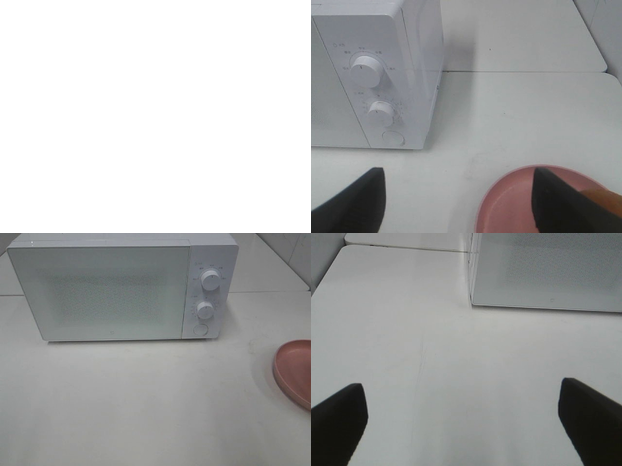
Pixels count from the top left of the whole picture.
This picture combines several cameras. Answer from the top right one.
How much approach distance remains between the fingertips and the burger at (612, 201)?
12.7 centimetres
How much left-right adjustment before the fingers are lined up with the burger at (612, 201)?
right by 16.4 centimetres
